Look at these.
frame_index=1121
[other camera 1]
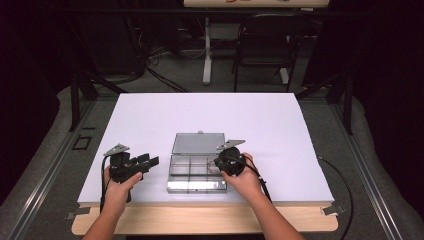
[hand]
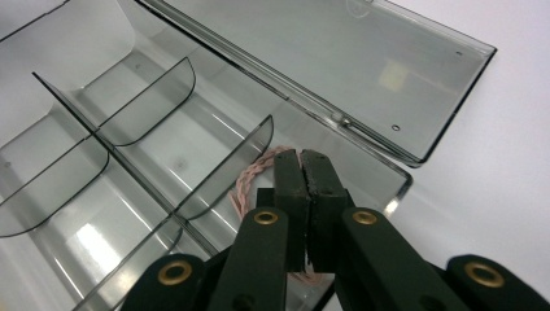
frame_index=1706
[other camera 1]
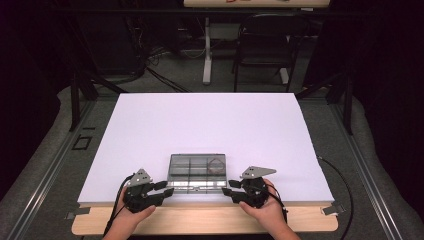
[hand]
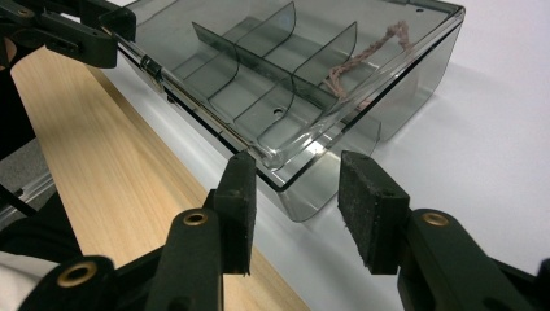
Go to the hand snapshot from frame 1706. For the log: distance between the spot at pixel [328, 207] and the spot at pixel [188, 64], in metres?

0.176 metres

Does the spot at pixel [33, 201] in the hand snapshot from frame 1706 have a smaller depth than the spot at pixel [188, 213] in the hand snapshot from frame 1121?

no

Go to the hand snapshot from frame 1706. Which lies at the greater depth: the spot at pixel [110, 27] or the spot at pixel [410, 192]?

the spot at pixel [110, 27]

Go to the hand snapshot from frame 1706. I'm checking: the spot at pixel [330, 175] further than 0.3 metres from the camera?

no

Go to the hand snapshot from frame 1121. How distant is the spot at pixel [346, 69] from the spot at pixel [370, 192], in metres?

0.077 metres

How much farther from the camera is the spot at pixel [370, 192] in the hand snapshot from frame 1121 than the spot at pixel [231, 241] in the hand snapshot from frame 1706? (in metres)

0.062 metres

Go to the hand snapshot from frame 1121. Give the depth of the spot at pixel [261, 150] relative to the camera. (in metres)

0.143 metres

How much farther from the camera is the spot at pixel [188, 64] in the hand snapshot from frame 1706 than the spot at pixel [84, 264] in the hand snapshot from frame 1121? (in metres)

0.115 metres

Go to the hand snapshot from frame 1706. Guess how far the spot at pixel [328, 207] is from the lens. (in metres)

0.143 metres

